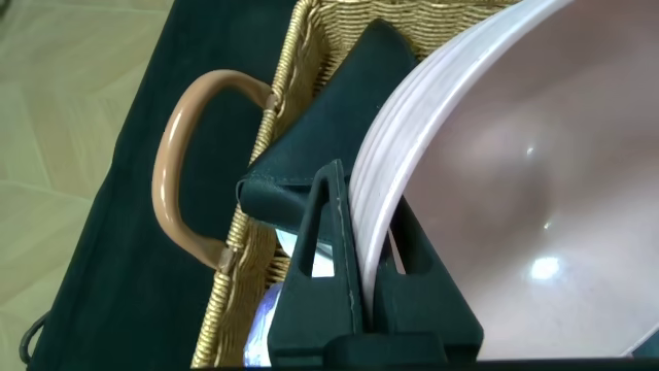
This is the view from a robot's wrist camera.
From the surface at column 43, row 88 to the surface at column 155, row 331 it is 157.2 centimeters.
The actual distance between the surface at column 230, row 325 and the surface at column 270, row 306 is close to 3.6 centimeters.
The surface at column 230, row 325 appears at a camera distance of 20.3 centimeters.
The camera sees the surface at column 241, row 218 at a depth of 20.2 centimeters.
